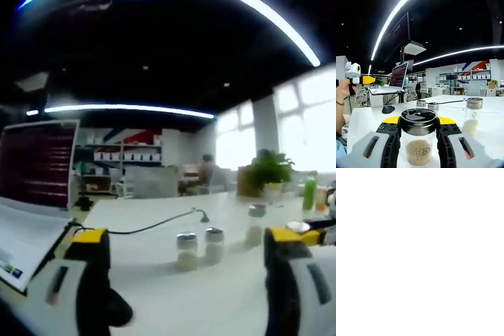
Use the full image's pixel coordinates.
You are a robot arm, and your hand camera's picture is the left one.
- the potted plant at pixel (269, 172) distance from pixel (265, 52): 1.99m
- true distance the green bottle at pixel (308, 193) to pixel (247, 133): 2.89m
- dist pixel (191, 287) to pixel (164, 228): 0.34m
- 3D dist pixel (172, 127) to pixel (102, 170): 2.95m
